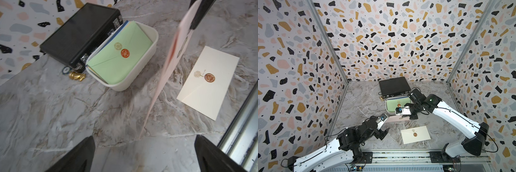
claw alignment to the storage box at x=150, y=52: right: 2.0 cm, up: 1.1 cm
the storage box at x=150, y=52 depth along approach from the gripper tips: 28.9 cm
